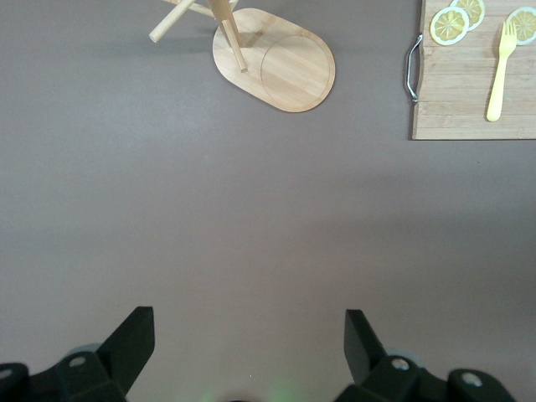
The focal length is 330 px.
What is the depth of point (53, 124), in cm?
58.8
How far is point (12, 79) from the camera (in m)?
0.574
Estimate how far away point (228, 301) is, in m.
0.653
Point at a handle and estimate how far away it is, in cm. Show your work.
Position in the image: (496, 100)
Edge pixels: (492, 121), (503, 58)
Apparent span = √((503 - 492)² + (121 - 58)²) = 64 px
Actual span ≈ 10.4 cm
Depth = focal length · actual span / apparent span = 330 · 10.4 / 64 = 53.6 cm
